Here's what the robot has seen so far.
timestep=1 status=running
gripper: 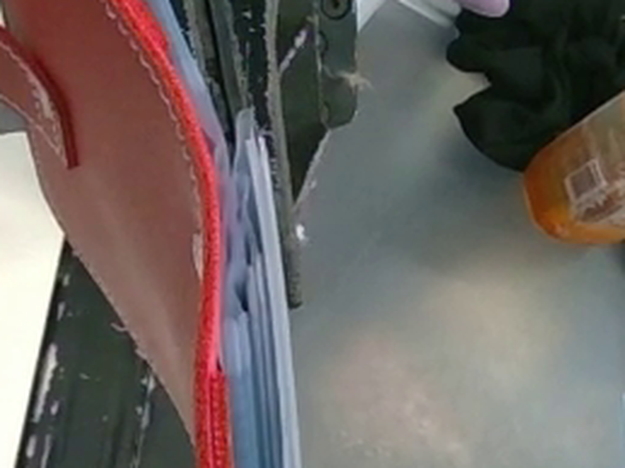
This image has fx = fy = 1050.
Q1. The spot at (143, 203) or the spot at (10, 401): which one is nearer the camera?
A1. The spot at (143, 203) is closer to the camera.

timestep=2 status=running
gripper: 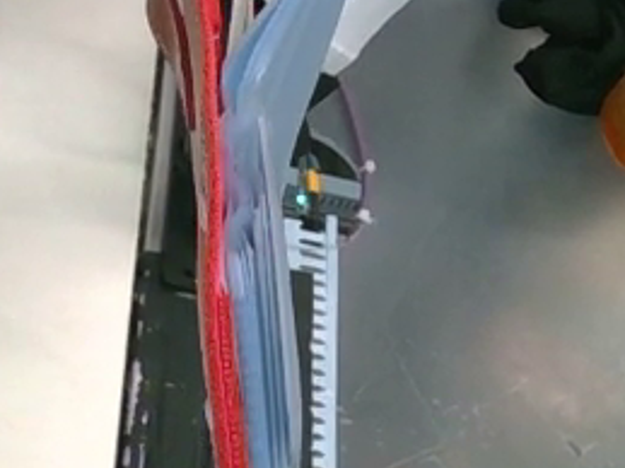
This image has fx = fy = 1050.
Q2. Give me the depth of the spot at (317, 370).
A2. Looks like 651 mm.

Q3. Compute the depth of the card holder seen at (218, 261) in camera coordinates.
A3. It's about 133 mm away.

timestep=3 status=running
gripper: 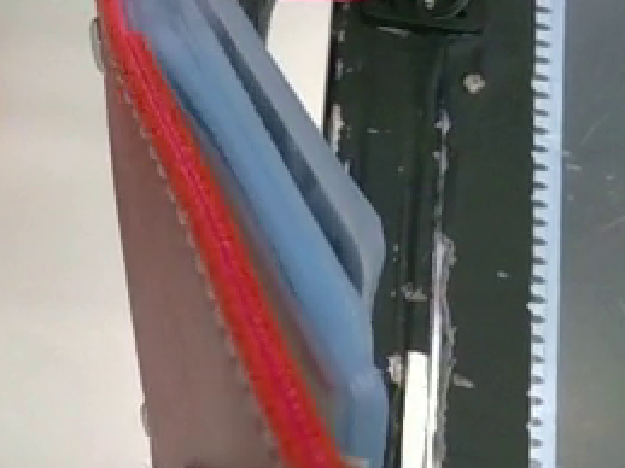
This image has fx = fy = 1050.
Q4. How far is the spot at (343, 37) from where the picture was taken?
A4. I'd estimate 591 mm.

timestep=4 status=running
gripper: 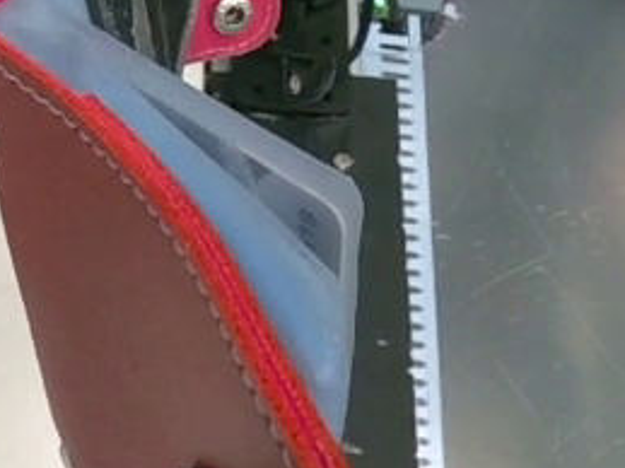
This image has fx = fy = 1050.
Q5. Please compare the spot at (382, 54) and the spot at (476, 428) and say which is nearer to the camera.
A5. The spot at (476, 428), it seems.

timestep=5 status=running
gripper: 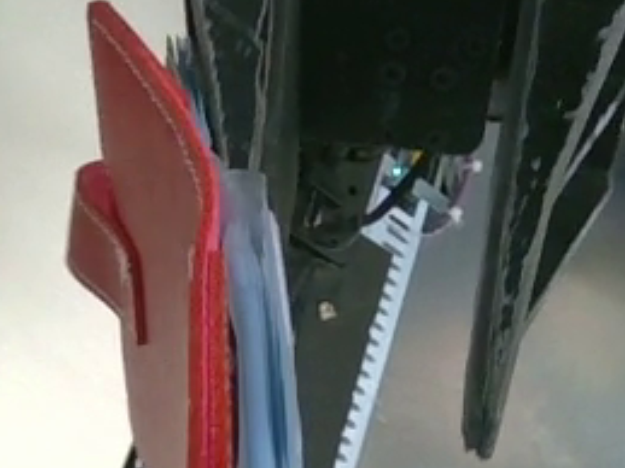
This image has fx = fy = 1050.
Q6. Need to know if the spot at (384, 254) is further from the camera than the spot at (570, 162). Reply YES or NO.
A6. YES

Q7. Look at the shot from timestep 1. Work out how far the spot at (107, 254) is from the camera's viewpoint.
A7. It's about 162 mm away.

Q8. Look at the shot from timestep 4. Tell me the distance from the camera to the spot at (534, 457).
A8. I'd say 558 mm.

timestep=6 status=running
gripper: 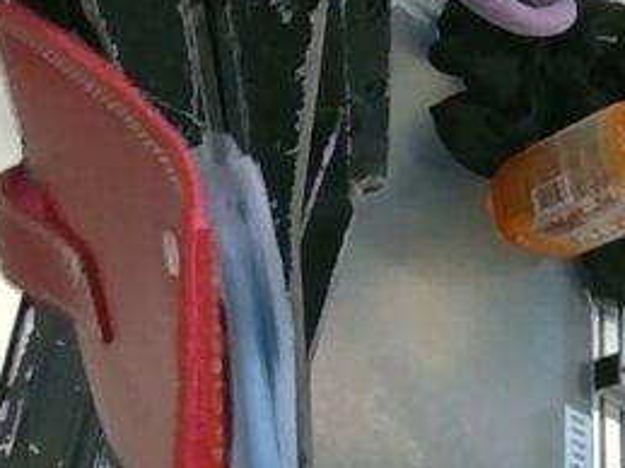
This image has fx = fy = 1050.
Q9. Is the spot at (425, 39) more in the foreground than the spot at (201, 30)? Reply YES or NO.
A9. NO

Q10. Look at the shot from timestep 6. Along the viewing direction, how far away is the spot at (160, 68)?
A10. Approximately 171 mm.

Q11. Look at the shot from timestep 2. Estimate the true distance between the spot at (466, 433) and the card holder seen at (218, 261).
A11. Close to 559 mm.

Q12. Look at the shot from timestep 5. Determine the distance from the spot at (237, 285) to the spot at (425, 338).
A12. The distance is about 545 mm.

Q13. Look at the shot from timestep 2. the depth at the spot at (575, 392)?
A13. Maybe 717 mm.

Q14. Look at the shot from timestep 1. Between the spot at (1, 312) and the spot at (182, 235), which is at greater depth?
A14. It would be the spot at (1, 312).

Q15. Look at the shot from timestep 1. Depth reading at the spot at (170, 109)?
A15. It's roughly 130 mm from the lens.

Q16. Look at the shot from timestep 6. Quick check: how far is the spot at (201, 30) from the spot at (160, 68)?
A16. Close to 9 mm.

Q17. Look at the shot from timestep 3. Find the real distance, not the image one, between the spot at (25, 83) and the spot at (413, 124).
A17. Approximately 207 mm.

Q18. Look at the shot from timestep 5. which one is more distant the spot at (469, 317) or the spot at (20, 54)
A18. The spot at (469, 317) is the farther one.

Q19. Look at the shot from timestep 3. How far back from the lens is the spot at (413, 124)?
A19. I'd estimate 579 mm.

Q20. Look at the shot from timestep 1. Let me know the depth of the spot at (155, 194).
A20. I'd estimate 141 mm.

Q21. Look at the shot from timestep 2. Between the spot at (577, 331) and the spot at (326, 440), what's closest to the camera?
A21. The spot at (326, 440), it seems.

